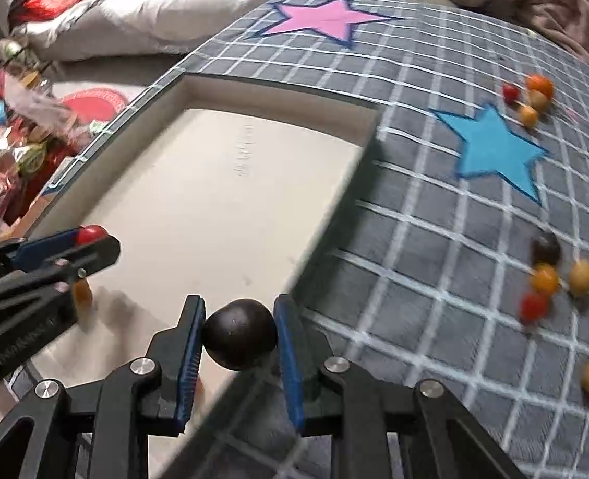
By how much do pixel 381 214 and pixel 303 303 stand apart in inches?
3.18

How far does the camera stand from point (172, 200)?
0.776 ft

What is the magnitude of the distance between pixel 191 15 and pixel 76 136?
2.553 ft

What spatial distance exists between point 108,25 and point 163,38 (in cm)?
41.7

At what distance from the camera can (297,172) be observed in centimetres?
24.1

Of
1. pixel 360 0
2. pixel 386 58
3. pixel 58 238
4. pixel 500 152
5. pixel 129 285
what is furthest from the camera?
pixel 360 0

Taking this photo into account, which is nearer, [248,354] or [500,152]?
[248,354]

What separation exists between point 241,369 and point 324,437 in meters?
0.079

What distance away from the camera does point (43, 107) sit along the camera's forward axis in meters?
0.487

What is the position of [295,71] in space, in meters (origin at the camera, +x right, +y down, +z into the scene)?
(0.007, -0.186, 0.325)

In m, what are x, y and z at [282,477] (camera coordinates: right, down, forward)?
(0.000, 0.127, 0.138)

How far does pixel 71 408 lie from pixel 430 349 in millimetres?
175

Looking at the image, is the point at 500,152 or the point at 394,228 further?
the point at 500,152

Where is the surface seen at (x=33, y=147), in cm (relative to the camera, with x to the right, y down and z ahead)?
(-51.8, -18.5, 46.9)

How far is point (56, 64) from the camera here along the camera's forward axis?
1951 mm

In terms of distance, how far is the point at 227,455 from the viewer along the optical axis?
0.477 ft

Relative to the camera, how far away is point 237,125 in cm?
27.6

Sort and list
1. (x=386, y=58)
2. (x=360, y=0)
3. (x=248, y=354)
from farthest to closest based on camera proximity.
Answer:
(x=360, y=0) > (x=386, y=58) > (x=248, y=354)

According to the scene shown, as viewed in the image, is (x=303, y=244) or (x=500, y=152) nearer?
(x=303, y=244)

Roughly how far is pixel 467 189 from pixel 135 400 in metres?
0.247

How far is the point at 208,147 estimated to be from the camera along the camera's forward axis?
0.869ft

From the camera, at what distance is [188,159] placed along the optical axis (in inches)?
10.23

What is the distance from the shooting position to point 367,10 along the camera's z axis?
1.378ft
